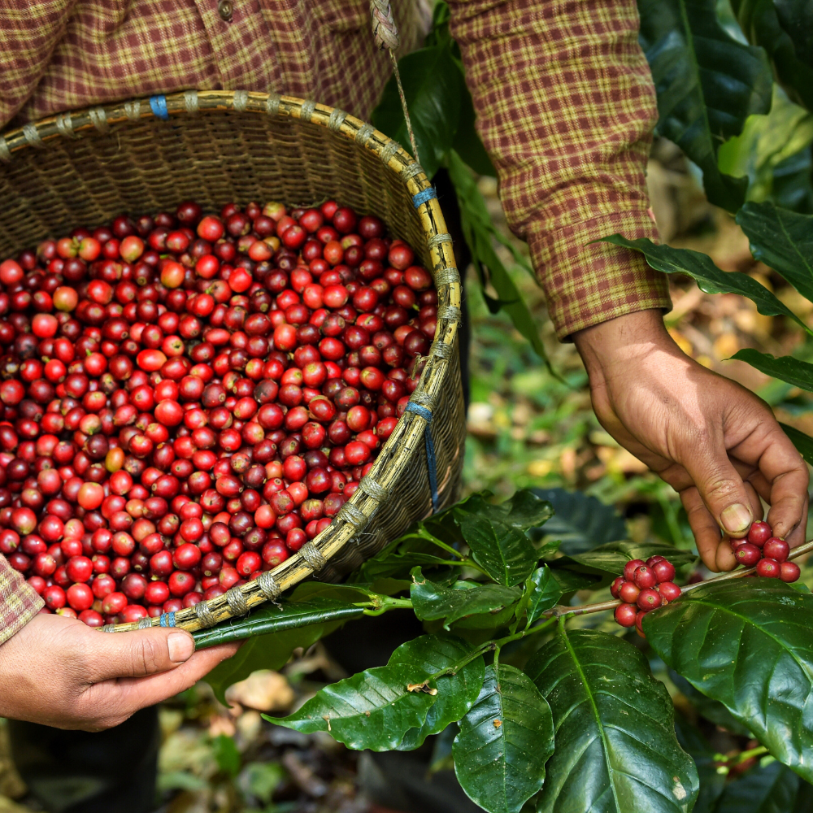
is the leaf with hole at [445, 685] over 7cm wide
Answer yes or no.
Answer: no
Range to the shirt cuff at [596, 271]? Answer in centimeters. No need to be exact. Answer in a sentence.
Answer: The estimated depth of the shirt cuff at [596, 271] from the camera is 70cm.
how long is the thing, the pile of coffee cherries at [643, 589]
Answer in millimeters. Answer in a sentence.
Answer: Along its longest axis, the pile of coffee cherries at [643, 589] measures 47mm.
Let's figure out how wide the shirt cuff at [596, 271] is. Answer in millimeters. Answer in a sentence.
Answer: Width-wise, the shirt cuff at [596, 271] comes in at 85mm.
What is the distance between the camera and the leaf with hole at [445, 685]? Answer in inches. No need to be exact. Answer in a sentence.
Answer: In this image, the depth of the leaf with hole at [445, 685] is roughly 24in.
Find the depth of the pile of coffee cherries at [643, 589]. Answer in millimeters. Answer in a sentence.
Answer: Along the camera's viewing axis, the pile of coffee cherries at [643, 589] is 644mm out.
